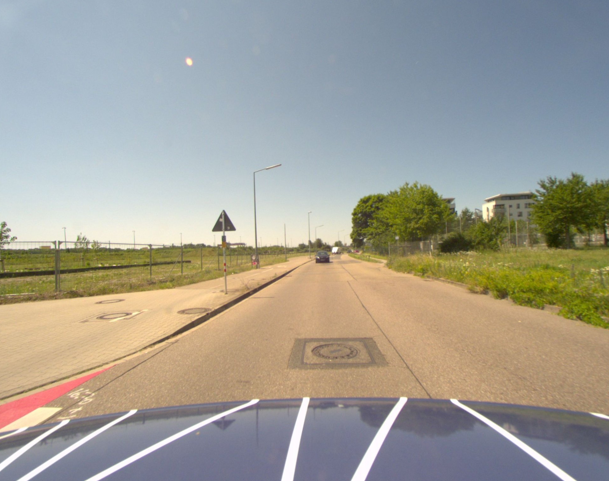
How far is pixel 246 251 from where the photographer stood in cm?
3626

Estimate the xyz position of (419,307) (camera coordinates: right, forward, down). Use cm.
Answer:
(316, 780, 183)

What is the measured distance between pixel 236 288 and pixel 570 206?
38265mm

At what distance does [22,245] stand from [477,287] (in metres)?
15.2

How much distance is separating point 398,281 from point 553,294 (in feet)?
23.5

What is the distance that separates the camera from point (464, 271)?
37.2 ft

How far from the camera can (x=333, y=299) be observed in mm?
9365

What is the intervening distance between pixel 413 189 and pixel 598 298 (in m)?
32.6

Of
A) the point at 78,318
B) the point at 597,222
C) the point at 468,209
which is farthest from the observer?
the point at 468,209

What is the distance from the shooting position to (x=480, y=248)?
1035 inches

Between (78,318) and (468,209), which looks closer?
(78,318)

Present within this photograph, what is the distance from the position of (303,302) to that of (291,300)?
565 mm

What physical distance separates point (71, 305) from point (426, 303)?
36.1 ft

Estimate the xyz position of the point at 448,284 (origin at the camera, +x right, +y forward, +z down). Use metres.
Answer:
(5.89, 11.68, 1.81)

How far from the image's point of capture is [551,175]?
112ft

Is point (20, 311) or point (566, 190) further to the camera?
point (566, 190)

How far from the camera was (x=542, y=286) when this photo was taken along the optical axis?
23.9 feet

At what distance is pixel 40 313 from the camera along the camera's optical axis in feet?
26.3

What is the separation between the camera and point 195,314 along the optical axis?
7.19m

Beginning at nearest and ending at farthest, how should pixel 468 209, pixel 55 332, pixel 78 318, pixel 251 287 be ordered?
pixel 55 332 → pixel 78 318 → pixel 251 287 → pixel 468 209

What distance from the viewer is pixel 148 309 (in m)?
7.92

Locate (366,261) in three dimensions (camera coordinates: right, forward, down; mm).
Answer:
(7169, 33231, 2420)

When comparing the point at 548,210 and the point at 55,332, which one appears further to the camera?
the point at 548,210
